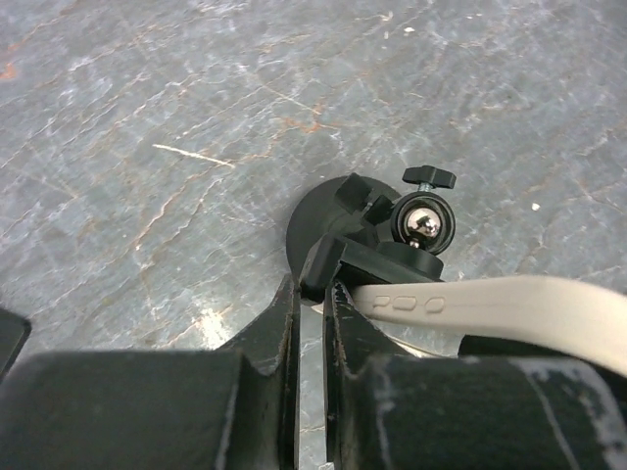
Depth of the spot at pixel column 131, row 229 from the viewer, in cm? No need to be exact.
31
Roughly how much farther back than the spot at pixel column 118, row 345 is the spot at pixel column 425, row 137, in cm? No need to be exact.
5
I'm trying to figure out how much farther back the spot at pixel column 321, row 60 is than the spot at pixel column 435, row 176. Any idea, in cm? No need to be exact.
18
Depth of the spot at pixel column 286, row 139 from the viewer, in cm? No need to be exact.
33
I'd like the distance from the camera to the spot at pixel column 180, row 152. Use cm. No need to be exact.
32
